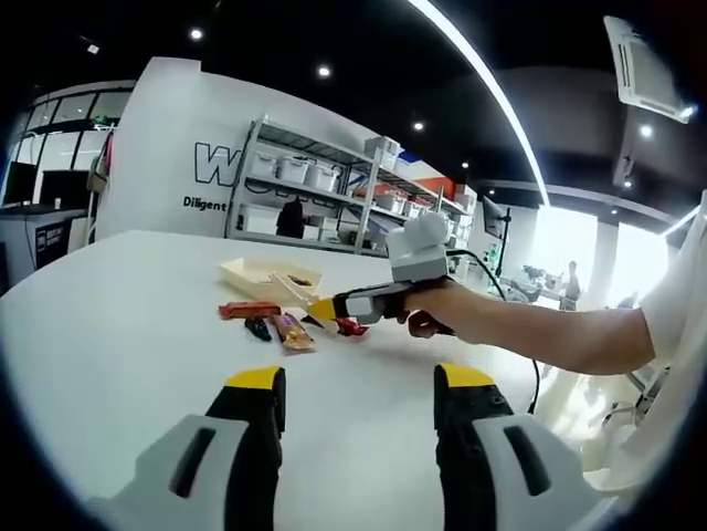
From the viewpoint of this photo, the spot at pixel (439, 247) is 25 centimeters away.
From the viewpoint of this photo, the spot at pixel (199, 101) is 163 centimeters away.
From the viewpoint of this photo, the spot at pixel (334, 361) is 23 centimeters away.
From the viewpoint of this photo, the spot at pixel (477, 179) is 471 centimeters away.
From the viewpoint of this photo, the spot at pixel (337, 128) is 289 centimeters away.
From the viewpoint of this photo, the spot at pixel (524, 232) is 421 centimeters away.
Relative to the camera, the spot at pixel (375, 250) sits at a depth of 279 centimeters.
